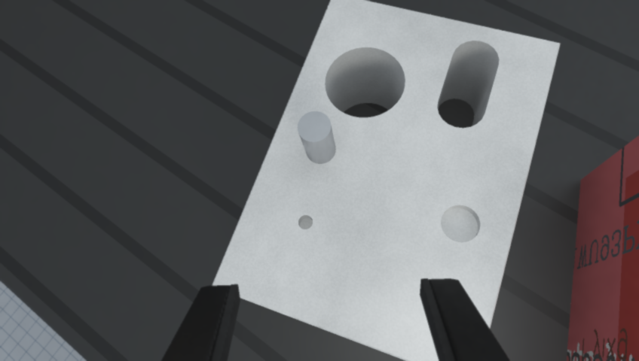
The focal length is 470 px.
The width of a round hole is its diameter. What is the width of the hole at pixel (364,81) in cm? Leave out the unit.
3.3
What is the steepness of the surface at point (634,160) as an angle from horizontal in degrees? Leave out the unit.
90
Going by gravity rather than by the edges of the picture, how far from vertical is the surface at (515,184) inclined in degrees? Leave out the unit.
90
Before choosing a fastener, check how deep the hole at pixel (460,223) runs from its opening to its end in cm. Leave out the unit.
0.4
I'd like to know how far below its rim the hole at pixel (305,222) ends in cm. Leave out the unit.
0.5
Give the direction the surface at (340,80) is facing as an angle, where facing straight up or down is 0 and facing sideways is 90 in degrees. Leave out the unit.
90
